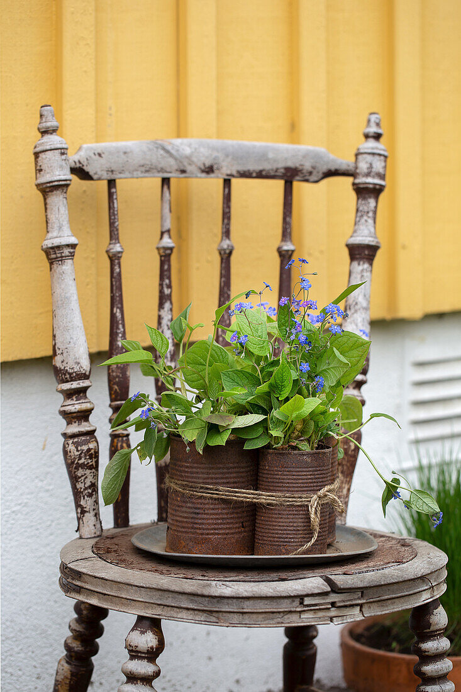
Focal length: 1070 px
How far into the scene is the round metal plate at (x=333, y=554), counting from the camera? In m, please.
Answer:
Approximately 1.05 metres
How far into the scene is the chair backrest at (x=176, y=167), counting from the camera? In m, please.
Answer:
Approximately 1.32 metres
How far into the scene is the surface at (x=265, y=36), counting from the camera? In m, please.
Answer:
Approximately 1.46 metres
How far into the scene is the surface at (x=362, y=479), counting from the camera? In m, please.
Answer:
Approximately 1.63 metres
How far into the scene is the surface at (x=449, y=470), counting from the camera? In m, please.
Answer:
Approximately 1.55 metres
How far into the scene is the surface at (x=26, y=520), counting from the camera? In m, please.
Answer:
Approximately 1.35 metres
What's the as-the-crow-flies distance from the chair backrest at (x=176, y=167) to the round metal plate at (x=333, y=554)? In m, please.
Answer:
Approximately 0.53 metres
